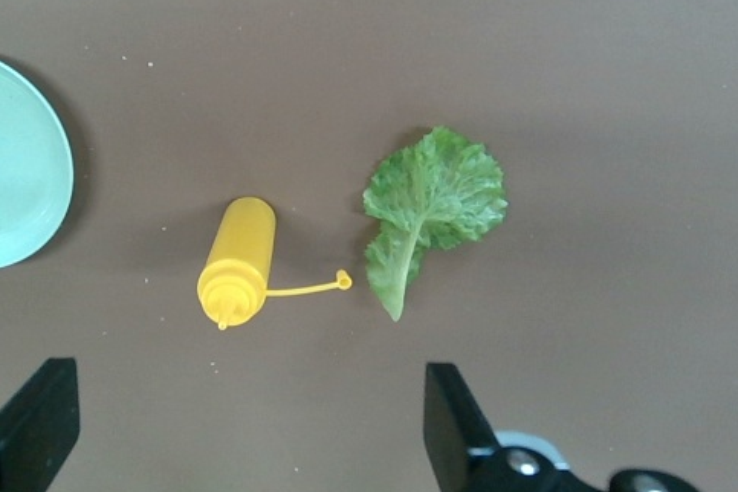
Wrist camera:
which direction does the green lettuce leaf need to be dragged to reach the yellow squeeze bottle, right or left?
Left
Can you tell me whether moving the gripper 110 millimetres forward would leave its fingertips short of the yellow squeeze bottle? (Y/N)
Y
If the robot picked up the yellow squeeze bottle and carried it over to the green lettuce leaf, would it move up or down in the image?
Up
